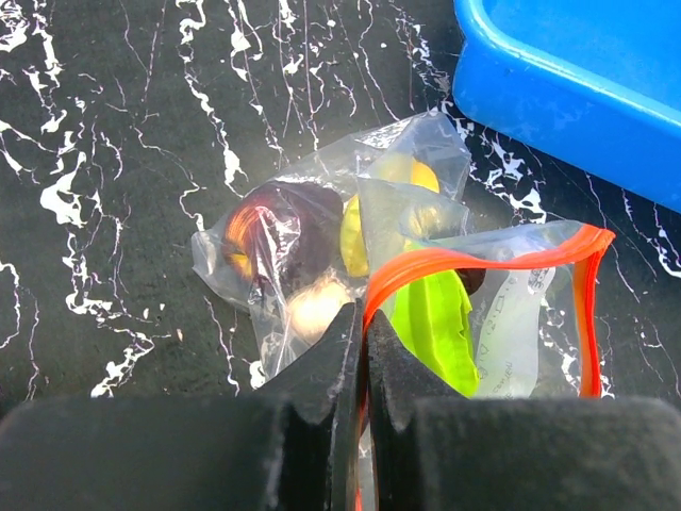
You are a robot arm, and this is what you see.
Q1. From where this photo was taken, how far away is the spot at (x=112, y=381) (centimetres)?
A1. 32.8 cm

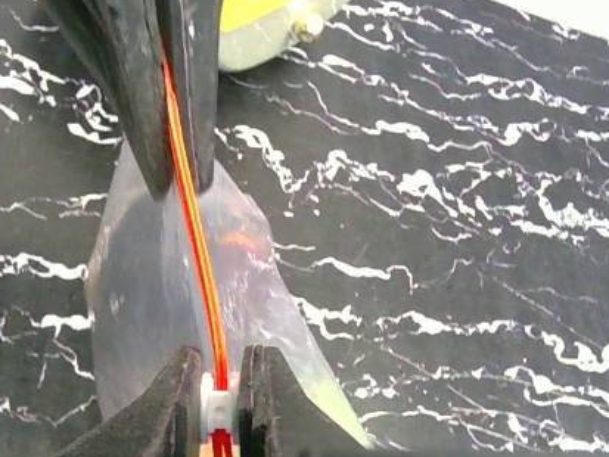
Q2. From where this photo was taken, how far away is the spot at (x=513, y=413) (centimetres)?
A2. 48.1 cm

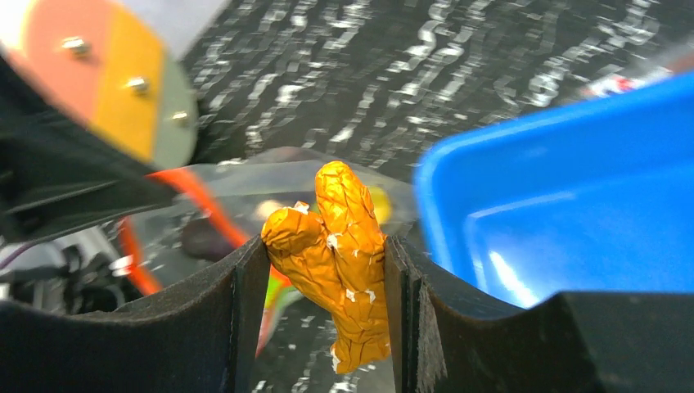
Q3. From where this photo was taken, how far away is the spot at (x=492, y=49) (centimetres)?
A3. 45.4 cm

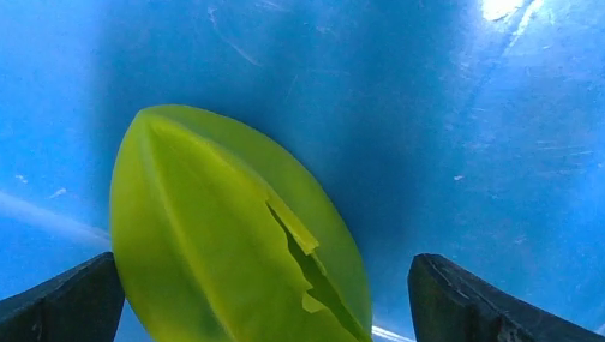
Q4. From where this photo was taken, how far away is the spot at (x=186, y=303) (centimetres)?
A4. 12.7 cm

